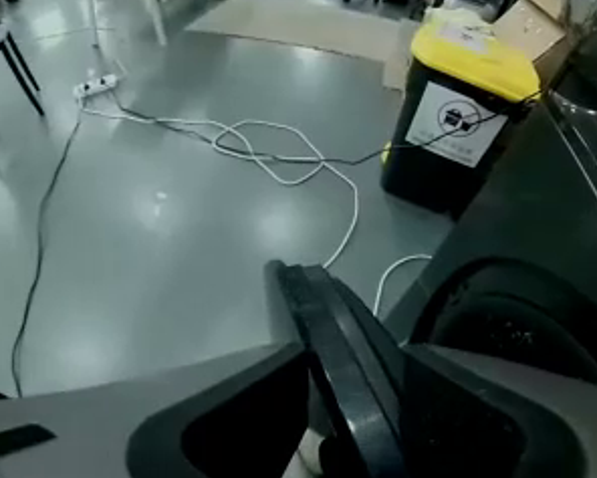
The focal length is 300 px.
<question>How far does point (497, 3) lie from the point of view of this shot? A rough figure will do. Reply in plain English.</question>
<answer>Point (497, 3) is at a depth of 174cm.</answer>
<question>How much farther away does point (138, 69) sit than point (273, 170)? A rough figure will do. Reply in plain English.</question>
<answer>From the viewpoint, point (138, 69) is farther than point (273, 170) by approximately 37cm.</answer>
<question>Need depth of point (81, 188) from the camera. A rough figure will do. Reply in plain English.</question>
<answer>Point (81, 188) has a depth from the camera of 102cm.</answer>
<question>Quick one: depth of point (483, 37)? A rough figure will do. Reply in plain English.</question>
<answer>The estimated depth of point (483, 37) from the camera is 70cm.</answer>
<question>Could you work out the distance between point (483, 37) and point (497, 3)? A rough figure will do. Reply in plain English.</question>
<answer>Measured point to point, point (483, 37) and point (497, 3) are 203cm apart.</answer>
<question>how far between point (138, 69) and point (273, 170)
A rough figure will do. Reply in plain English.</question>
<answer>From point (138, 69) to point (273, 170) it is 111cm.</answer>
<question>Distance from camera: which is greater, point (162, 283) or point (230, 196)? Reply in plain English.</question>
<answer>Checking point (162, 283) against point (230, 196), the farther from the camera turns out to be point (230, 196).</answer>
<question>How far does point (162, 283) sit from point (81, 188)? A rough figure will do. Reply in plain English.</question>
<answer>In the real scene, point (81, 188) and point (162, 283) are separated by 53cm, point to point.</answer>
